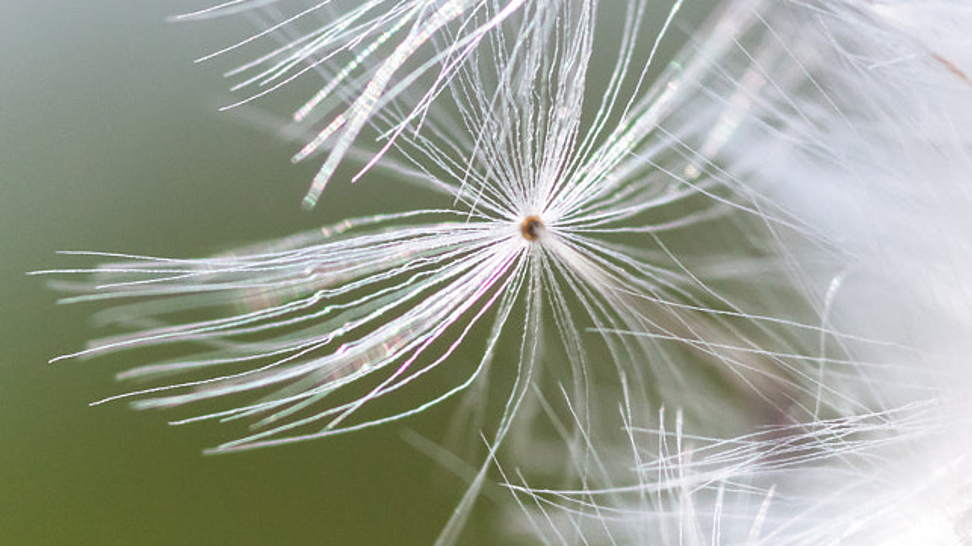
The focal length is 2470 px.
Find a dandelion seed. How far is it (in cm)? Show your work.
Pixel: (489, 269)
Endpoints: (133, 378), (721, 189)
Apparent size = √((721 − 133)² + (378 − 189)²) = 618 px
Real size ≈ 1.1 cm
Depth = focal length × real size / apparent size = 2470 × 1.1 / 618 = 4.4 cm
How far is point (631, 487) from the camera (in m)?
0.044
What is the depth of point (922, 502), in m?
0.040
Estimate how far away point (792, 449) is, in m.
0.042
